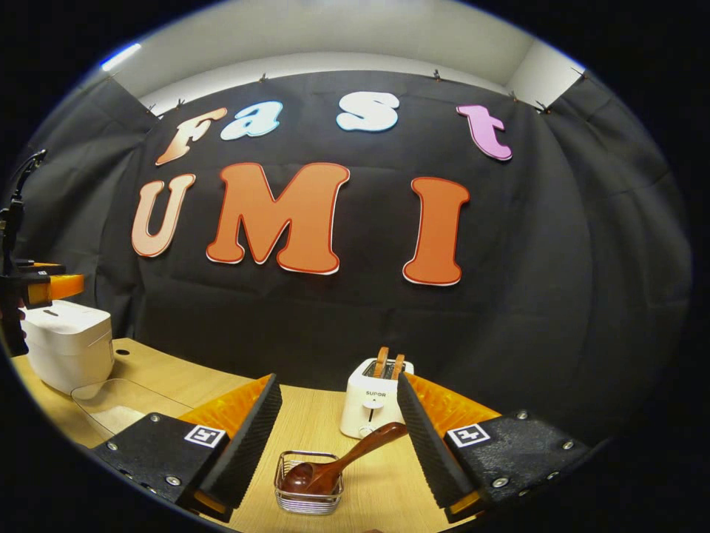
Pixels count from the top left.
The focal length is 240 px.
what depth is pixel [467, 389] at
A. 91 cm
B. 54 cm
B. 54 cm
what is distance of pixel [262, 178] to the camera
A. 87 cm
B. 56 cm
B. 56 cm
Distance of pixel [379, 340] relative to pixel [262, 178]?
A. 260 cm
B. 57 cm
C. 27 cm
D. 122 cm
B. 57 cm
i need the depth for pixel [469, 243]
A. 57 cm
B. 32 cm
A. 57 cm
